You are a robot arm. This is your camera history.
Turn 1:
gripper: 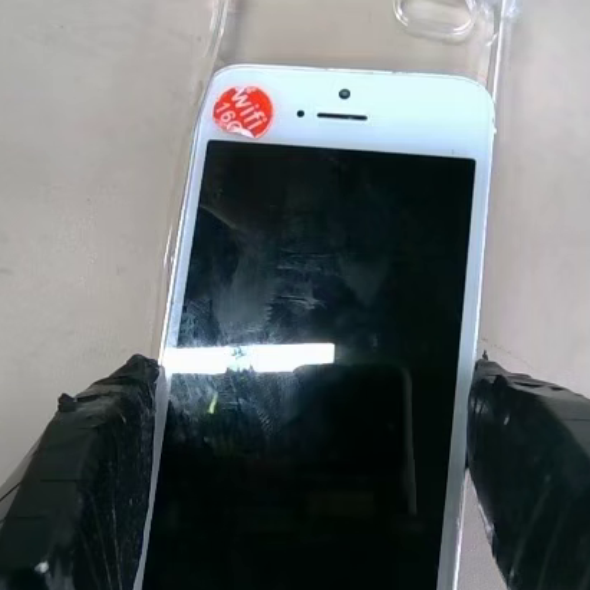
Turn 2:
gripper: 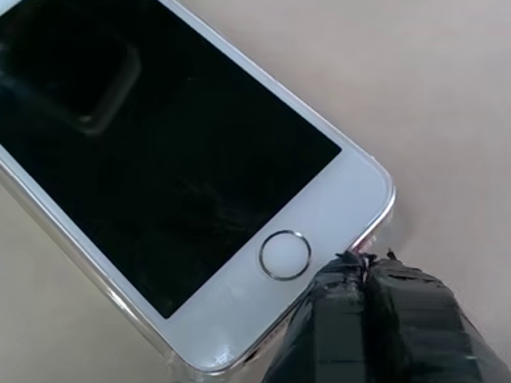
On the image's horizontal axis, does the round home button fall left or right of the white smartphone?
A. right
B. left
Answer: A
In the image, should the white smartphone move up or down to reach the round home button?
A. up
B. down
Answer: B
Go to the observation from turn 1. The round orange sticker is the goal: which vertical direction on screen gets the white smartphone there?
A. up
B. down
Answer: A
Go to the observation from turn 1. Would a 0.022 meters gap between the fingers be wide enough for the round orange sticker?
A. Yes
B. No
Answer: A
